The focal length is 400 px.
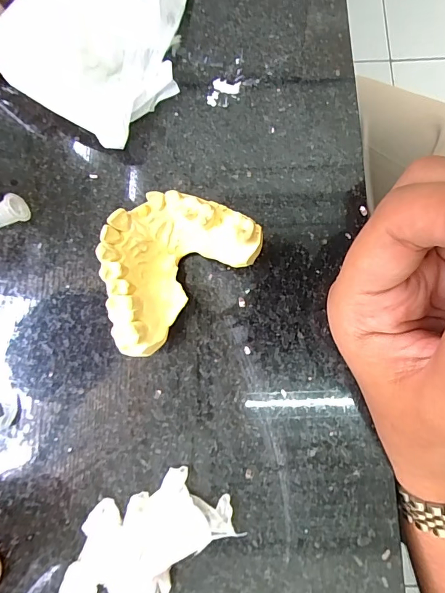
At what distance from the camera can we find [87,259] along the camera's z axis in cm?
19.1

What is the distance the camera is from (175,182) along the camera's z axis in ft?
0.620

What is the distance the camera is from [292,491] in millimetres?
170

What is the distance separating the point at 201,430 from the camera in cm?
17.7

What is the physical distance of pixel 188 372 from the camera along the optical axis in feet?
0.592

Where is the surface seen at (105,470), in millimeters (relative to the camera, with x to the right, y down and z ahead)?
(-46, 68, 181)

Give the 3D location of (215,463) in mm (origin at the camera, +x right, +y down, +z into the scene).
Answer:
(-1, 66, 175)

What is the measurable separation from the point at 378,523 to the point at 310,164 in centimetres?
15.3

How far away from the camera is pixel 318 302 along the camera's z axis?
0.574 feet

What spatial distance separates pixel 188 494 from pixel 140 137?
0.520 ft

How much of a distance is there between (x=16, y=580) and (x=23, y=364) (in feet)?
0.259

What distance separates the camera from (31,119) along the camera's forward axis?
20.1 centimetres

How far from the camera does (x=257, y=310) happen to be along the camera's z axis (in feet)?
0.585

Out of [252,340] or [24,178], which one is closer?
[252,340]

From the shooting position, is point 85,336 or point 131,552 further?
point 85,336

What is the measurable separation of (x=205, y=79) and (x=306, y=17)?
2.54 inches

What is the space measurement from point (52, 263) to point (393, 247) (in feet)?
0.500

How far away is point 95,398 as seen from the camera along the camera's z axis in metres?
0.184

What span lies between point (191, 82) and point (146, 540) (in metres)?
0.200

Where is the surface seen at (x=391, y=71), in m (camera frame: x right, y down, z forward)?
(0.467, -0.623, 0.979)
